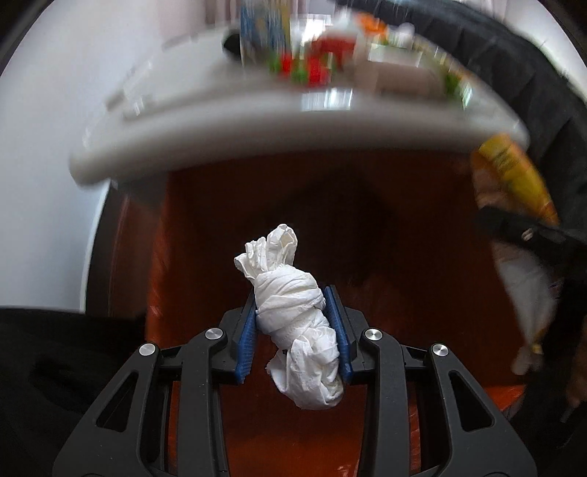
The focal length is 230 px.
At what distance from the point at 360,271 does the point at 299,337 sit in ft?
1.20

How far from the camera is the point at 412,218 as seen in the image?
0.29 m

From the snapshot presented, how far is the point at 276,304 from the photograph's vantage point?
0.08 metres

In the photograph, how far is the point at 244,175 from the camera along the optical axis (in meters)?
0.20

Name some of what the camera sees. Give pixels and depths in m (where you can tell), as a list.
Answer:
- pouch (514, 176)
- white plastic table (278, 121): 0.146 m
- crumpled white tissue wad (297, 315): 0.082 m

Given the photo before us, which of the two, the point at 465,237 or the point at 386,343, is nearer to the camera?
the point at 386,343

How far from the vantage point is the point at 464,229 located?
0.792 feet

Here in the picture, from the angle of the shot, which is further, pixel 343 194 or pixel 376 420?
pixel 343 194

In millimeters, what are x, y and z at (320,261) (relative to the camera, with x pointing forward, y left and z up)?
(380, -42, -36)

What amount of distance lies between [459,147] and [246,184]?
22.6 cm

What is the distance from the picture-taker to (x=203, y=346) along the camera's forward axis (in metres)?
0.07

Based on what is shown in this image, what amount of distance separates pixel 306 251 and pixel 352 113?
228mm

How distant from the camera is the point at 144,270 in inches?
17.83

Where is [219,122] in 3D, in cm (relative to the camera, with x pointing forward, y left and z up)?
(14.1, 5.5, 8.4)

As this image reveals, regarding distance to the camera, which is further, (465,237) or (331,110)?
(465,237)

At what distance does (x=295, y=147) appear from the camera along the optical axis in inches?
6.61

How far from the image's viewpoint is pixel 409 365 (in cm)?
6.2

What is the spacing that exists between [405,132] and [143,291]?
0.57 meters
